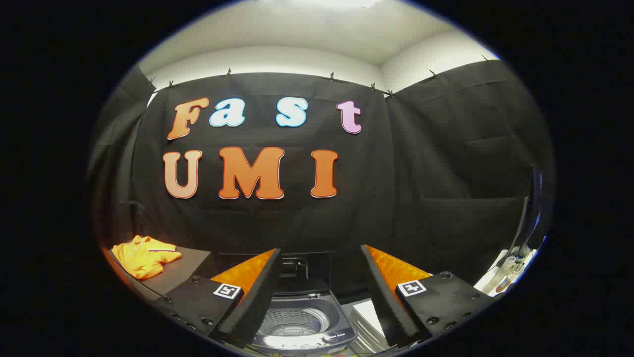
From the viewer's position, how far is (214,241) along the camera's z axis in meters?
0.807

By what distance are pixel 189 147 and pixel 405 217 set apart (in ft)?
5.779

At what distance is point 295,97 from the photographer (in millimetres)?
1051

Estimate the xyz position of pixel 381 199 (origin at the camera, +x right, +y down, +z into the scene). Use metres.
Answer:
(0.498, 0.134, 1.251)

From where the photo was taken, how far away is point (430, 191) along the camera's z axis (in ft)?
3.514

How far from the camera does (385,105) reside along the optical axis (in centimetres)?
138.3

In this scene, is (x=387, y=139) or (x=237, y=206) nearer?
(x=237, y=206)

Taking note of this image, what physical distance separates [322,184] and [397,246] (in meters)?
0.958

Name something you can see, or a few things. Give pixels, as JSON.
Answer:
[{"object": "dark worktop", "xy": [191, 270]}, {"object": "orange shirt", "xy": [144, 257]}]

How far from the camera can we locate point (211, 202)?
825 mm

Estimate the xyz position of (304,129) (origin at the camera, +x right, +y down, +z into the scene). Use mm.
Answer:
(-107, -438, 1056)

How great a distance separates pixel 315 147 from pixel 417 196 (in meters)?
0.929

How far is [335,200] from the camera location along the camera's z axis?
3.619 feet

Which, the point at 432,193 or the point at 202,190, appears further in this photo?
the point at 432,193

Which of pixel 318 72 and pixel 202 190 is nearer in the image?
pixel 202 190

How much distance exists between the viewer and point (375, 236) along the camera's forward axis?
3.993ft

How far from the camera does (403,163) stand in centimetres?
128.1

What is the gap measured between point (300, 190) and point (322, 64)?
4.996ft
